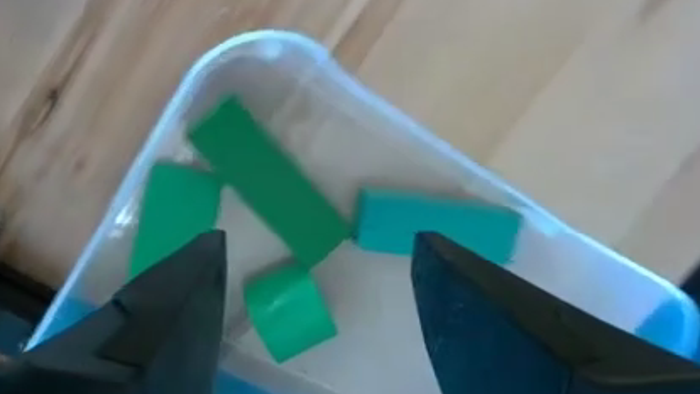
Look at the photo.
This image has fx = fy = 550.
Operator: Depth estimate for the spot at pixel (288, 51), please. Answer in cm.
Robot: Around 21.3 cm.
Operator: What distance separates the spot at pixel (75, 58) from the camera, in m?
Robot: It's 0.193 m away.
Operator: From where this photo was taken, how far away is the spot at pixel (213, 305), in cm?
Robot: About 8.8 cm from the camera.
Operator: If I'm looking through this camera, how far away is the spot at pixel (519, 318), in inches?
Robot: 3.0 in or so.
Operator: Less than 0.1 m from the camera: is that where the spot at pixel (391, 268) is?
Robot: Nope.
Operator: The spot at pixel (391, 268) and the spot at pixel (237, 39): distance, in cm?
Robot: My estimate is 12.6 cm.
